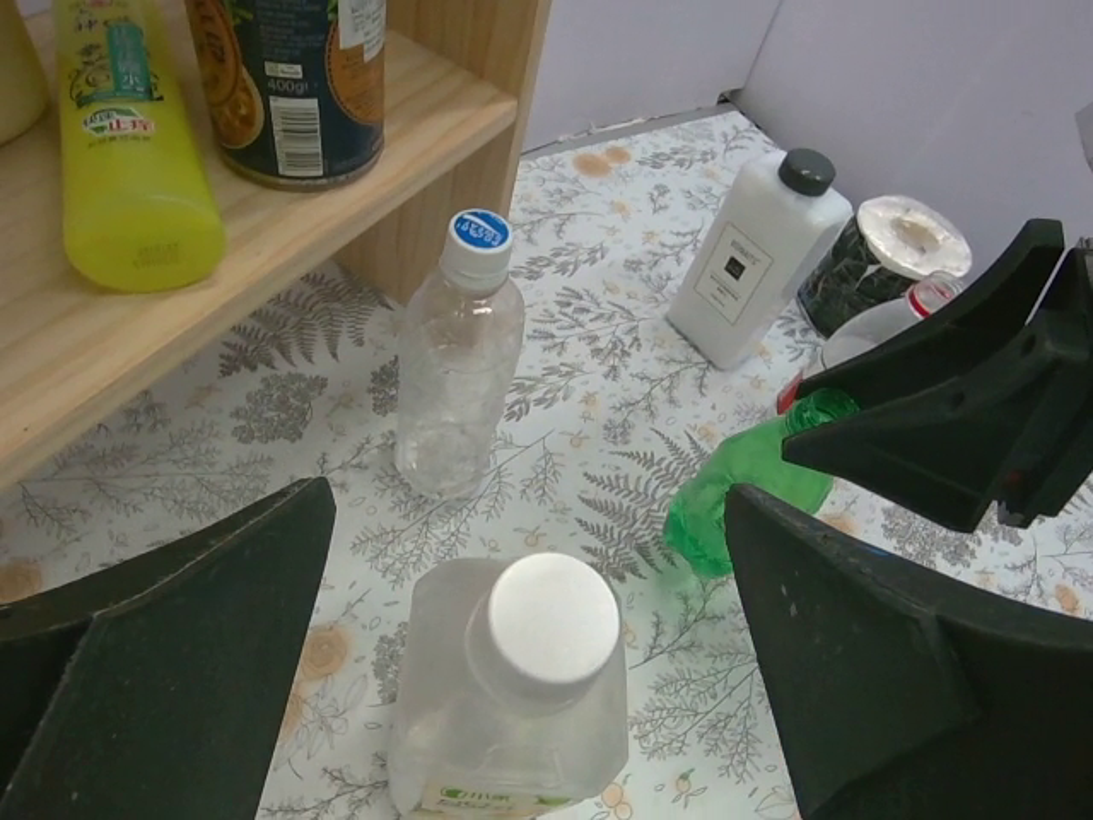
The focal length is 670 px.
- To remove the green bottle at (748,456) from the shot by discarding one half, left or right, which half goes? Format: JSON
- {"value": "right"}
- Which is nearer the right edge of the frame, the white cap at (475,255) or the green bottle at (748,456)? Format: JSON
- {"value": "the green bottle"}
